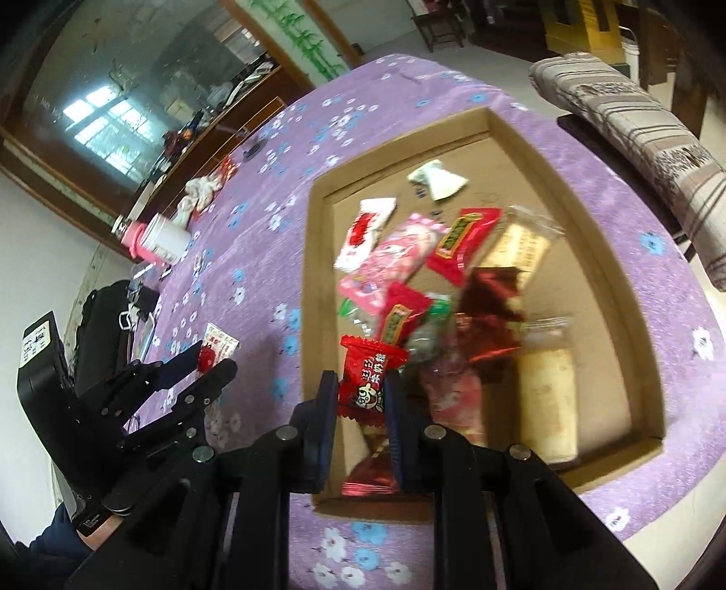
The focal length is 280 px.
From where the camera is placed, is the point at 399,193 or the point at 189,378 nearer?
the point at 399,193

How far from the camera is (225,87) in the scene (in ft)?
3.115

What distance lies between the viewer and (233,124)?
0.957m

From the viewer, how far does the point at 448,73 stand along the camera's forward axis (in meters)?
0.315

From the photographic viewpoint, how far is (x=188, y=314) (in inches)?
15.83

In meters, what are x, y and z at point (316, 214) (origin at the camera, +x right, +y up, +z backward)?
(-0.046, 0.092, -0.272)

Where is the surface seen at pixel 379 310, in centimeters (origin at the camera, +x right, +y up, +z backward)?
(1.2, -0.3, -18.1)

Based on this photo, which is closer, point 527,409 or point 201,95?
point 527,409

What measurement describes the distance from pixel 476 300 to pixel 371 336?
0.088m

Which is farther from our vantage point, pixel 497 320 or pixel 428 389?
pixel 428 389

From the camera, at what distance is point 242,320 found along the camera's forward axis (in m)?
0.311

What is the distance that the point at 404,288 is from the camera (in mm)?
180

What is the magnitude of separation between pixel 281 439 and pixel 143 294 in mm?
641

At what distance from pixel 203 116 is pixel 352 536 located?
1555mm

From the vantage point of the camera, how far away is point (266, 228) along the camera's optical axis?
14.48 inches

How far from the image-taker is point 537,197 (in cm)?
18.0

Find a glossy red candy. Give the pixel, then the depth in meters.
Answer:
[368,379], 0.119 meters

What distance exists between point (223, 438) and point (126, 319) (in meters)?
1.432
